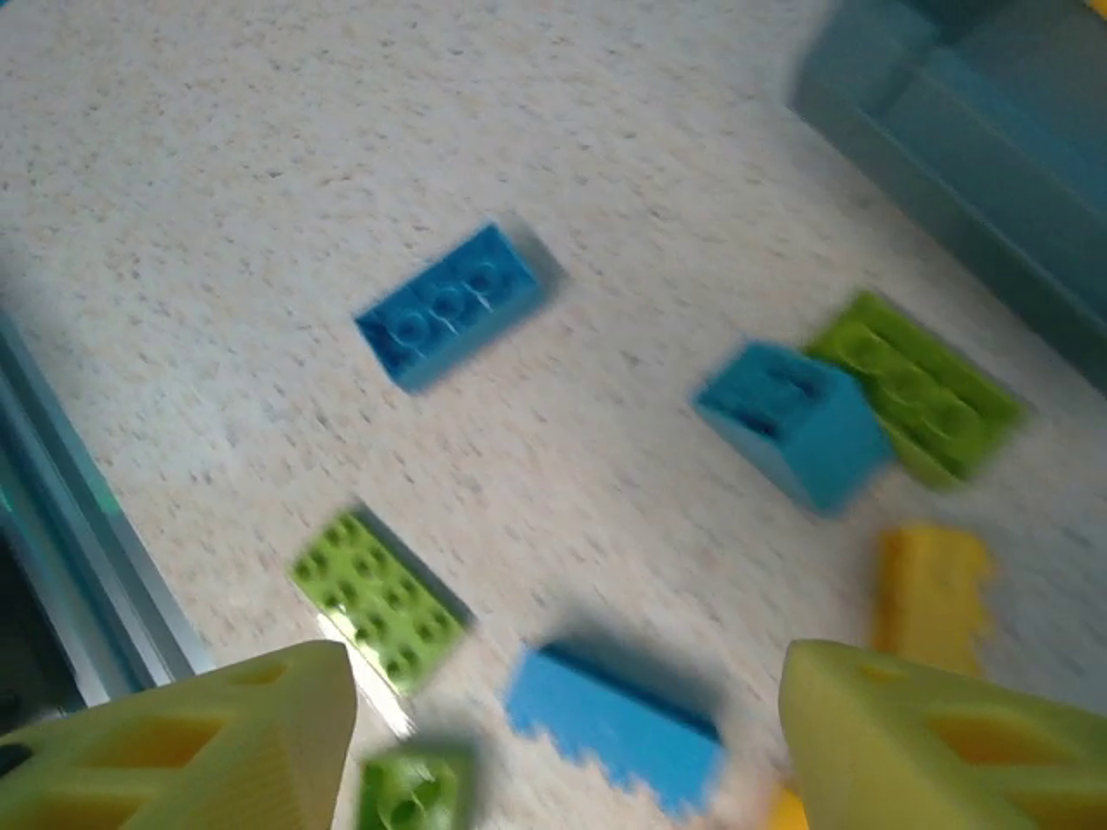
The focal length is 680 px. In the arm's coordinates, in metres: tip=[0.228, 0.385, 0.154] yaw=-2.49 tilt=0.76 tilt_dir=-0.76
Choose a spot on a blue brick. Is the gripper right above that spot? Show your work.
Blue brick: pixel (614, 723)
Where the gripper would land: (628, 642)
Error right in the picture ≈ -0.002 m
Error up in the picture ≈ -0.021 m
Picture right, in the arm's axes = (cos(yaw), sin(yaw)) = (cos(-2.49), sin(-2.49)) = (-0.795, -0.606)
Picture up, in the arm's axes = (-sin(yaw), cos(yaw)) = (0.606, -0.795)
Move = error right × picture right + error up × picture up = -0.002 × (-0.795, -0.606) + (-0.021) × (0.606, -0.795) = (-0.011, 0.018) m
New position = tip + move = (0.228, 0.385) + (-0.011, 0.018) = (0.217, 0.403) m
Length of the move = √((-0.011)² + 0.018²) = 0.021 m
Lined up (within 0.02 m)? 0.021 ≥ 0.02, so no
